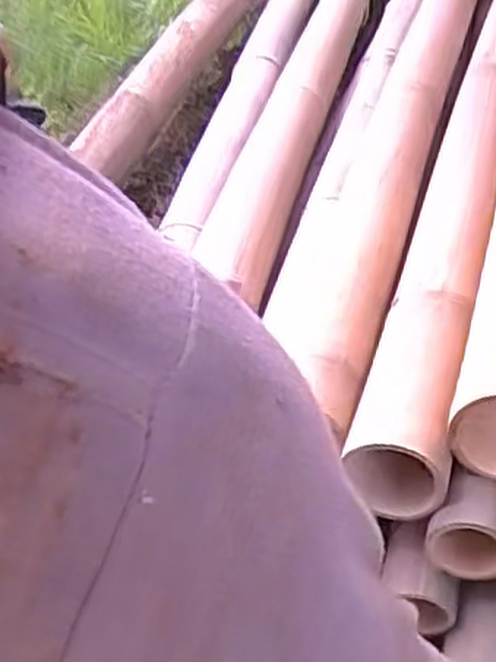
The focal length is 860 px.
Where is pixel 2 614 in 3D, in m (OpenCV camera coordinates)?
(-0.044, 0.051, 0.156)

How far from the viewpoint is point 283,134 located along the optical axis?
1.254m

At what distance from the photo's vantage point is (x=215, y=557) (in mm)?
175

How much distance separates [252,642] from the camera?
0.190 meters

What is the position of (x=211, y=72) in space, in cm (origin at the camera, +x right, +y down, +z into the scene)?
(-6.5, -49.0, 171.1)

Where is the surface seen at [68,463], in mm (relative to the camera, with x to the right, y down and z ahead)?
(-31, 24, 155)

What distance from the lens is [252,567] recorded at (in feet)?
0.599

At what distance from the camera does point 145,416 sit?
16.3 cm

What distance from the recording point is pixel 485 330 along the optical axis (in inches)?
26.17

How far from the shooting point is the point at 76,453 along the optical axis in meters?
0.156

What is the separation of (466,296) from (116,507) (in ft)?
2.011

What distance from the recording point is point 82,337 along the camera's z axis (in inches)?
6.32

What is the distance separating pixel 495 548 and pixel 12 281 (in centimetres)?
53.6

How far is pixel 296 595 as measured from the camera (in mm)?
195
